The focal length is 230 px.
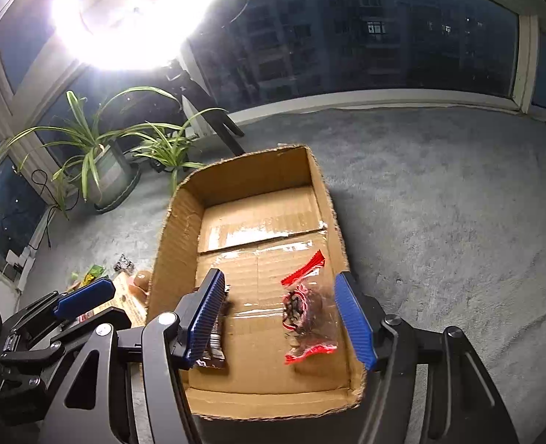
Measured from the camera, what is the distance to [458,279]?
0.169 meters

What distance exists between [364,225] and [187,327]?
21.6cm

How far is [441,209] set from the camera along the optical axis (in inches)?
8.68

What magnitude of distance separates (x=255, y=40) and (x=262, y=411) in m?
0.527

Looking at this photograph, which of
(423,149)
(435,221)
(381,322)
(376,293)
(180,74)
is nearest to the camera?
(381,322)

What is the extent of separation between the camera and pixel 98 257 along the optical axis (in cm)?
33.0

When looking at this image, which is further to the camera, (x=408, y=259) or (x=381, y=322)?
(x=408, y=259)

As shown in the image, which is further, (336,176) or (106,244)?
(106,244)

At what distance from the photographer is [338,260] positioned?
0.175m

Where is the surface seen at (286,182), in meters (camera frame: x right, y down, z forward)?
(0.017, -0.051, 0.291)

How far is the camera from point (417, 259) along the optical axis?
0.197 metres

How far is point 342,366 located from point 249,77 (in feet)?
1.632

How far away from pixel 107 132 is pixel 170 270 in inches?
13.30

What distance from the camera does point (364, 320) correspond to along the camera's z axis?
0.077 meters

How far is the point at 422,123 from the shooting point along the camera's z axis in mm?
324

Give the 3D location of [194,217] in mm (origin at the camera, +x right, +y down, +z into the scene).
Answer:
(-102, -5, 285)

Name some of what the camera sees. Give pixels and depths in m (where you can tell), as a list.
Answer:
- open cardboard box [173,234]: 0.239 m
- clear red-edged snack bag [308,311]

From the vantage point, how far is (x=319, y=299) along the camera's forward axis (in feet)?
0.551
